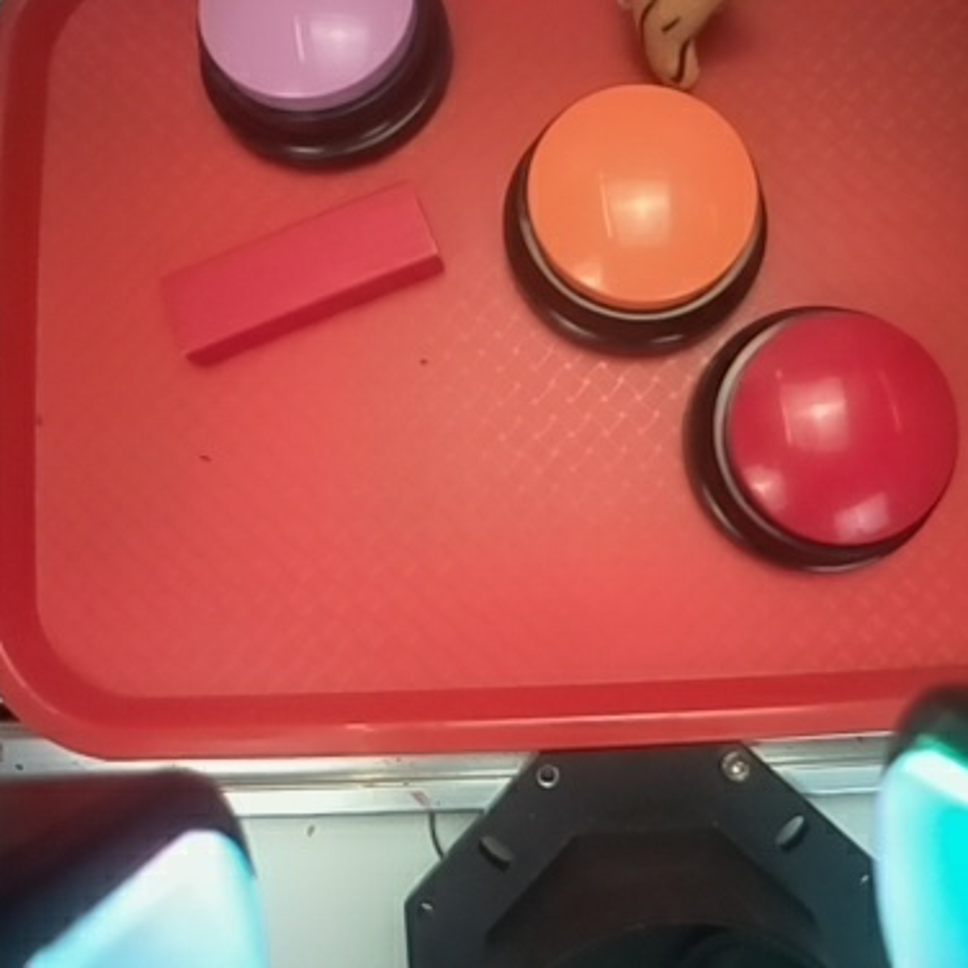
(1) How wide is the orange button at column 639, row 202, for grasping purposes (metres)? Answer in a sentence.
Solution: The breadth of the orange button at column 639, row 202 is about 0.078 metres.
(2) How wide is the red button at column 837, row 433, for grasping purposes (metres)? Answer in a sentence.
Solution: The breadth of the red button at column 837, row 433 is about 0.078 metres.
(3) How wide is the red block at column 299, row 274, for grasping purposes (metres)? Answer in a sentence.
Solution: The breadth of the red block at column 299, row 274 is about 0.033 metres.
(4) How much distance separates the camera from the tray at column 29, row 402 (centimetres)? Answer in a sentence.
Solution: The camera sees the tray at column 29, row 402 at a depth of 28.7 centimetres.
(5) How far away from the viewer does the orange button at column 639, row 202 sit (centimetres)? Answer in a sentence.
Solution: In this image, the depth of the orange button at column 639, row 202 is roughly 26.9 centimetres.
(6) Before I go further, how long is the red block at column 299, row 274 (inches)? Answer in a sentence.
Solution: At its longest, the red block at column 299, row 274 measures roughly 3.7 inches.
